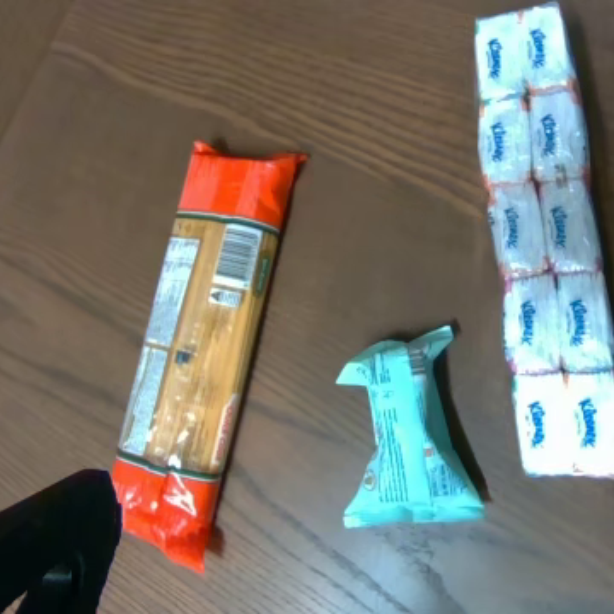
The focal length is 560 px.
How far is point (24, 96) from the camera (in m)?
0.52
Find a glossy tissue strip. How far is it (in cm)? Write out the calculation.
Position in the image: (548, 241)
Opposite edges: (494, 253), (599, 238)
Size in the image = √((599 − 494)² + (253 − 238)²) = 106 px
Real size ≈ 5.6 cm
Depth = focal length × real size / size in the image = 560 × 5.6 / 106 = 29.6 cm
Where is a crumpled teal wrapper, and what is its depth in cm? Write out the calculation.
Position in the image: (406, 434)
Opposite edges: (401, 341), (414, 520)
Size in the image = √((414 − 401)² + (520 − 341)²) = 179 px
Real size ≈ 11.0 cm
Depth = focal length × real size / size in the image = 560 × 11.0 / 179 = 34.4 cm
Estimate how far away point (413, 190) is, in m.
0.40
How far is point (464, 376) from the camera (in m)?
0.37
